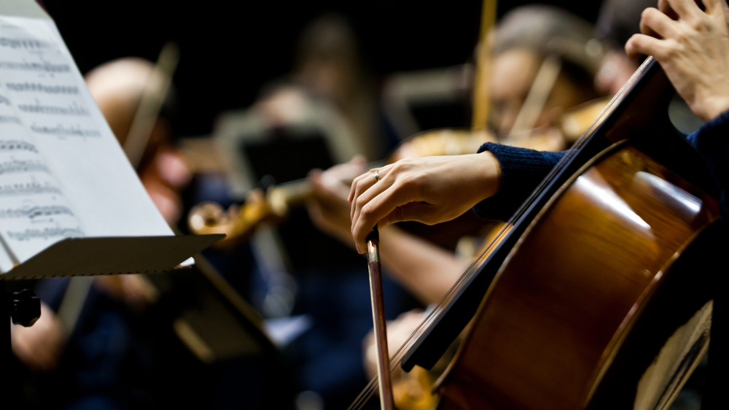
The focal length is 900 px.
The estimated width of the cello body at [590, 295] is 38 centimeters.
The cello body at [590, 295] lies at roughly 113 centimeters from the camera.
